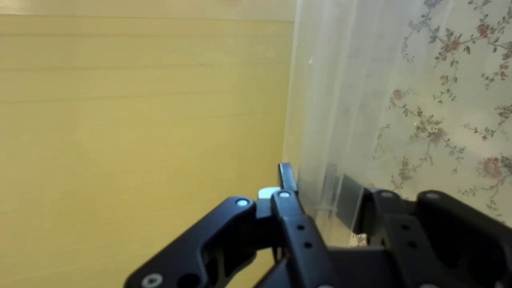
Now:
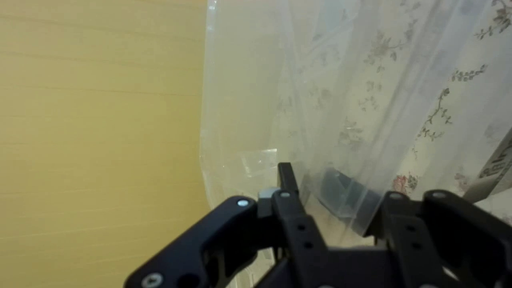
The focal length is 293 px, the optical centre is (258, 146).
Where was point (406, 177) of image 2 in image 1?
[498, 158]
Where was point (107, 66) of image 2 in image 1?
[191, 96]
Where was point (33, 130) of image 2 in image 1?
[134, 159]
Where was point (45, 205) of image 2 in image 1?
[144, 225]
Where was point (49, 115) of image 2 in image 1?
[147, 145]
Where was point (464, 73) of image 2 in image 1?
out of view
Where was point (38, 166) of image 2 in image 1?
[138, 190]
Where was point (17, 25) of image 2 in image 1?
[123, 72]
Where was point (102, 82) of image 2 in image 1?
[187, 111]
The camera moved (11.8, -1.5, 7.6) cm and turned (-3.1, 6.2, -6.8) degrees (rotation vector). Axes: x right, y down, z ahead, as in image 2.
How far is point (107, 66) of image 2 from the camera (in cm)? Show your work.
Match in image 1: (191, 96)
Lens distortion: small
Without the rotation = (191, 96) rotated by (3.1, -6.2, 6.8) degrees = (163, 68)
Parallax in x = 163 - 107 = 56 px
Pixels from centre = 163 - 258 = -95 px
Depth = (focal length * move right - pixels from centre * move ahead) / parallax = (293 * 11.8 - (-95) * 7.6) / 56 = (3457.4 - (-722)) / 56 = 4179.4 / 56 = 74.6 cm
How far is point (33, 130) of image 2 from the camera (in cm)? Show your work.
Match in image 1: (134, 159)
Lens distortion: small
Without the rotation = (134, 159) rotated by (3.1, -6.2, 6.8) degrees = (95, 126)
Parallax in x = 95 - 33 = 62 px
Pixels from centre = 95 - 258 = -163 px
Depth = (focal length * move right - pixels from centre * move ahead) / parallax = (293 * 11.8 - (-163) * 7.6) / 62 = (3457.4 - (-1238.8)) / 62 = 4696.2 / 62 = 75.7 cm
